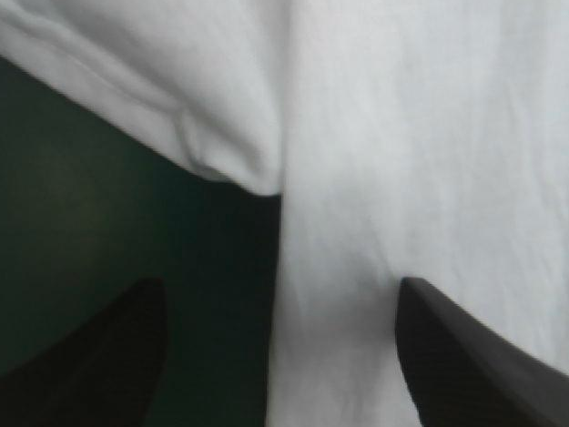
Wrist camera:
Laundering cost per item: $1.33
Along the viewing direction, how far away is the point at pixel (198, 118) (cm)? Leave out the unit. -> 12.3
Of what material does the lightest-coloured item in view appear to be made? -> Thin woven fabric
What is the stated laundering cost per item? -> The stated laundering cost is $1.33 per item.
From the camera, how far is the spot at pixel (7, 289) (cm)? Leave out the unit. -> 14.1
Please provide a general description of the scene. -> The photograph is a blurry close-up of pale, softly folded material lying against a very dark green background. Two dark, rounded shapes, which are probably the fingers of a gripper, extend into view from the lower corners.
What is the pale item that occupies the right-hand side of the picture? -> It appears to be a piece of white cloth, possibly part of a garment.
